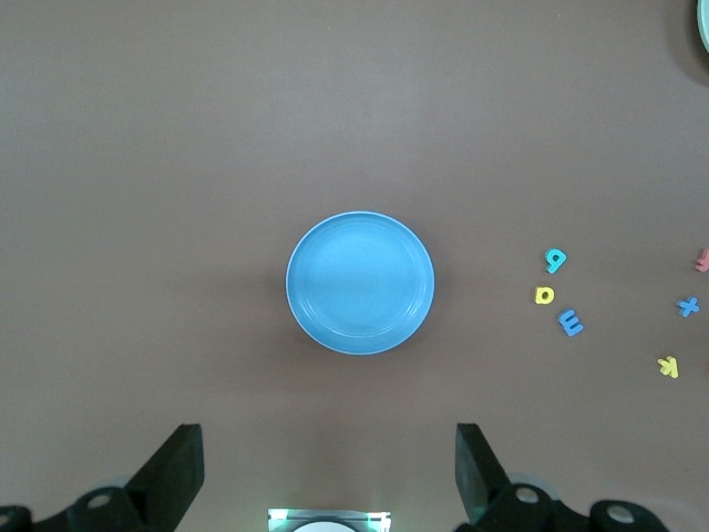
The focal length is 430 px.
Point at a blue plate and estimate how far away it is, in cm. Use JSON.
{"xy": [360, 270], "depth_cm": 59.0}
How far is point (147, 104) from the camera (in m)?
0.54
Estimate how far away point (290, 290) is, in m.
0.58
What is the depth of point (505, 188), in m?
0.58
